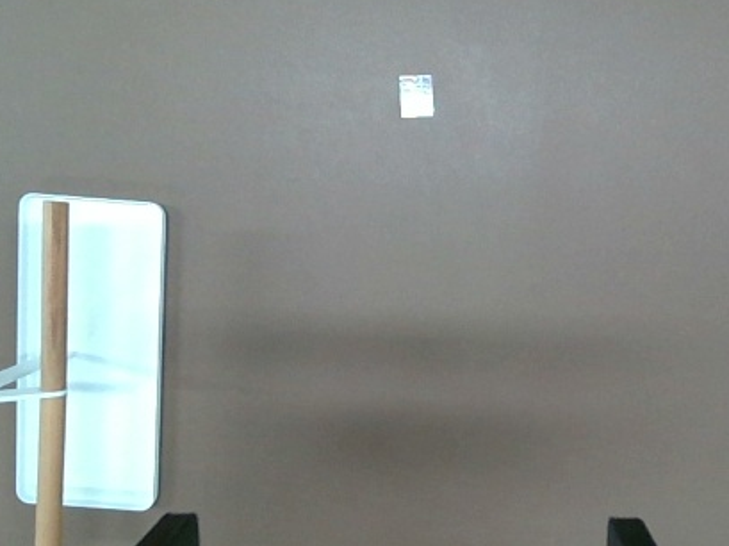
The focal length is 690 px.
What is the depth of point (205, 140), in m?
0.519
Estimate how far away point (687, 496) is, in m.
0.555
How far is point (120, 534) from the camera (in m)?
0.547
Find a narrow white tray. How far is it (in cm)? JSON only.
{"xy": [116, 257], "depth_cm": 52.1}
